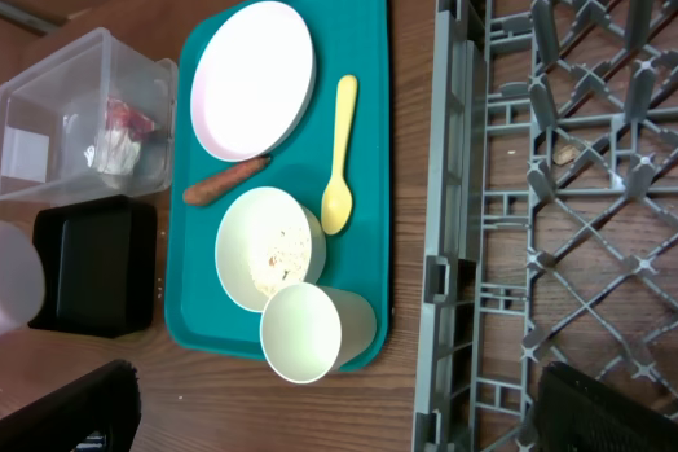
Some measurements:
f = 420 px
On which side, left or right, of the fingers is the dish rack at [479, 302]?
Right.
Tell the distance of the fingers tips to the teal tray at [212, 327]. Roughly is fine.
I'd put it at 43cm.
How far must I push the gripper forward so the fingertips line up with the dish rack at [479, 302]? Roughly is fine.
Roughly 20cm.
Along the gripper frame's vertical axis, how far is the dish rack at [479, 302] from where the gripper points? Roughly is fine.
It's 11cm down.
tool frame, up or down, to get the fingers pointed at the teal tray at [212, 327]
It's down.
